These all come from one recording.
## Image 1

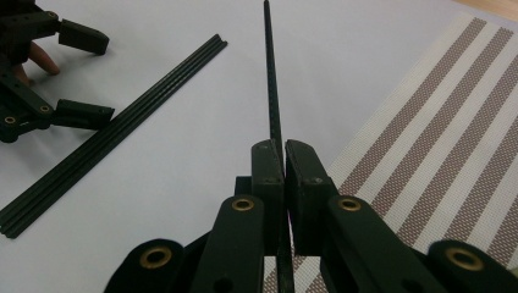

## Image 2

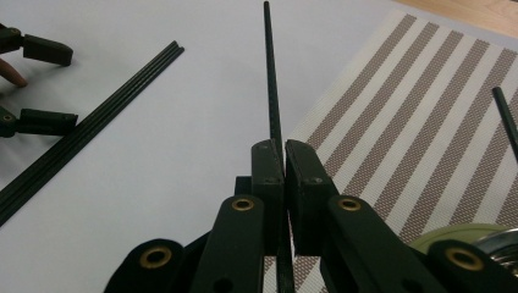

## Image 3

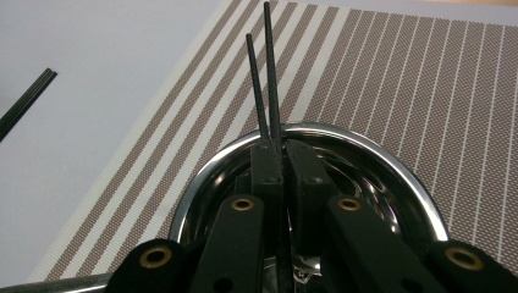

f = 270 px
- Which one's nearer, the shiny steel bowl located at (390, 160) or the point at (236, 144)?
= shiny steel bowl located at (390, 160)
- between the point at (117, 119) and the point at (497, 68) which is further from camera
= point at (117, 119)
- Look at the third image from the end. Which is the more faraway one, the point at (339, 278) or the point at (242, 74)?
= point at (242, 74)
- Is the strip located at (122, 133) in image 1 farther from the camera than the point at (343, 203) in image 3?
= Yes
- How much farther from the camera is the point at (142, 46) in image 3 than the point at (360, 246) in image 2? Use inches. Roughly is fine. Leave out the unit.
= 10
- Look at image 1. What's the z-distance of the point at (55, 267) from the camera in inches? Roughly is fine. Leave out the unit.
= 7
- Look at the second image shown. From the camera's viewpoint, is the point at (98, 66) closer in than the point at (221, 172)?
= No
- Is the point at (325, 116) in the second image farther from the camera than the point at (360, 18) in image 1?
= No
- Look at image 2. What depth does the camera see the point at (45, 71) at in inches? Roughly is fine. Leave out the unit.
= 11
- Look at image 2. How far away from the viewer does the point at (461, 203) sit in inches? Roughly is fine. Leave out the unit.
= 7
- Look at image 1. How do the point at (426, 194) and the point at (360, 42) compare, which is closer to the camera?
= point at (426, 194)
